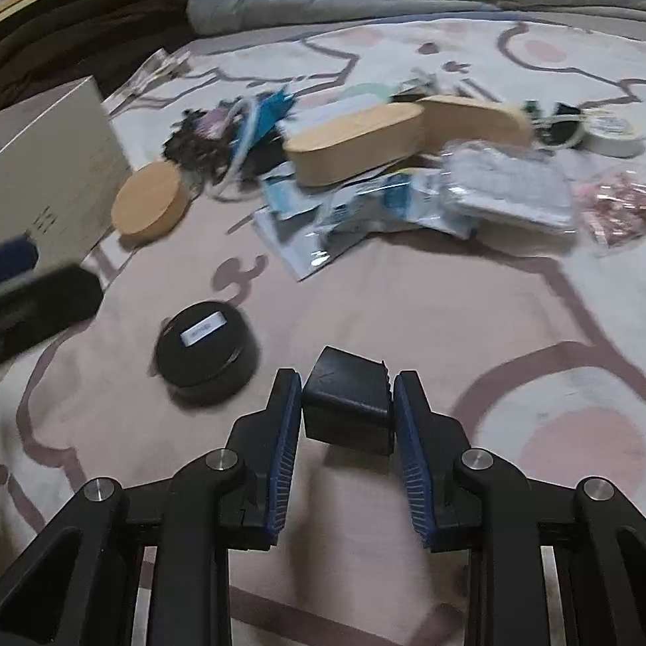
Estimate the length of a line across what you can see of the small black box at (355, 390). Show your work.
Actual size ≈ 2.9 cm
Edge pixels: (341, 447), (363, 358)
Size in pixels = √((363 − 341)² + (447 − 358)²) = 92 px
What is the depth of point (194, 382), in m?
0.160
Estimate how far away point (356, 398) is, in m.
0.113
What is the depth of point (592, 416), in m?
0.123
